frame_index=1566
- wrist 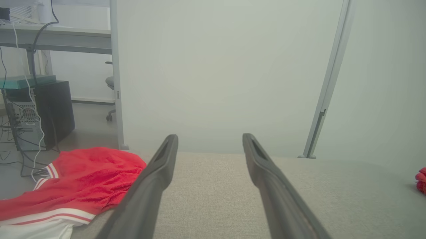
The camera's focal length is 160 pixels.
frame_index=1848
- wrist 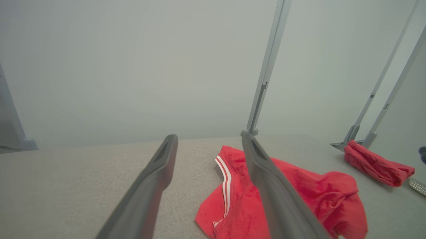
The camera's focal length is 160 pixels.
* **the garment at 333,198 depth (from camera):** 197 mm
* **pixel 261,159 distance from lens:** 83 mm
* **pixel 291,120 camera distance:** 997 mm
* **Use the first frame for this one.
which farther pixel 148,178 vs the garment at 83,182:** the garment at 83,182
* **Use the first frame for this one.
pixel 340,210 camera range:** 322 mm
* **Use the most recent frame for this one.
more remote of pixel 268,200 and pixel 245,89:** pixel 245,89
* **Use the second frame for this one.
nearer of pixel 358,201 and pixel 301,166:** pixel 358,201
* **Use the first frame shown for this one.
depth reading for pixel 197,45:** 708 mm
